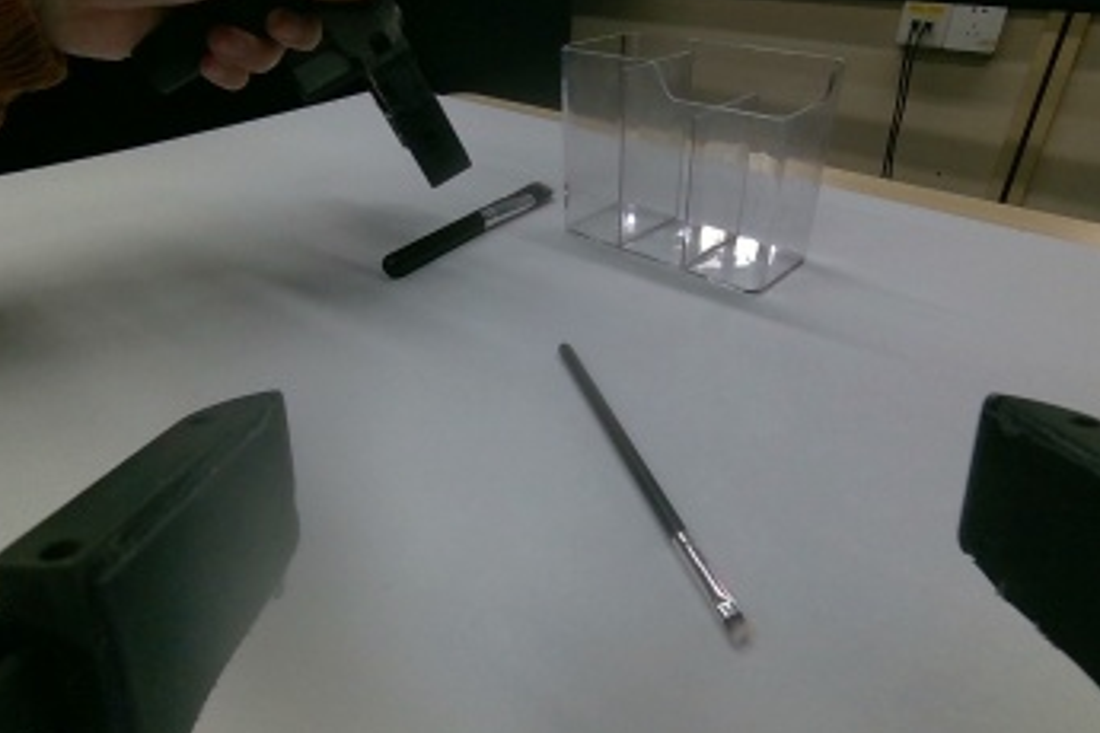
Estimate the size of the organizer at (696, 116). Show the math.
Actual span: about 12.8 cm
Edges: (566, 144), (816, 177)
Span in the image = sqrt((816 - 566)^2 + (177 - 144)^2) = 252 px
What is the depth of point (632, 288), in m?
0.344
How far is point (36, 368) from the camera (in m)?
0.292
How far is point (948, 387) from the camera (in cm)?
27.3
